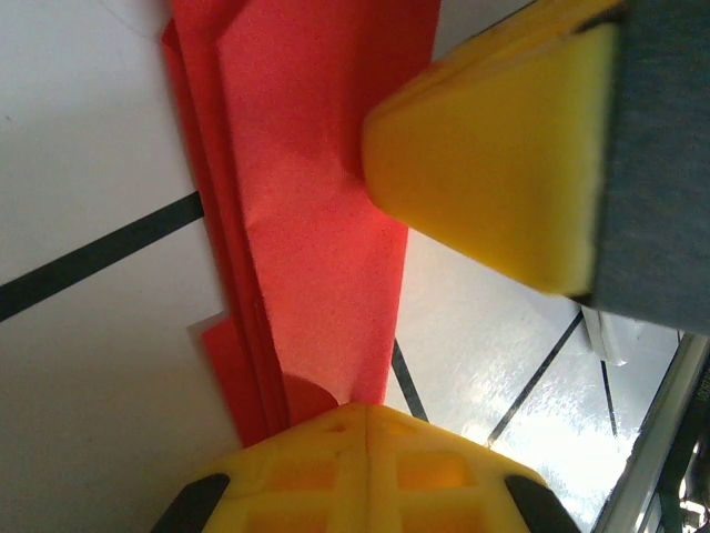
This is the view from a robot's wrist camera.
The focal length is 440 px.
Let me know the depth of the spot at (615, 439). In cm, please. About 20.4 centimetres
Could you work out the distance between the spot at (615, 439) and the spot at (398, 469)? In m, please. About 0.183 metres
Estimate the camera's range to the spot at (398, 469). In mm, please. About 70 millimetres
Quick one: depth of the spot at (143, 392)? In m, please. About 0.067 metres
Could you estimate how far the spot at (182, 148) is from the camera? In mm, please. About 68 millimetres
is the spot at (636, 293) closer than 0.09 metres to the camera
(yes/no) Yes
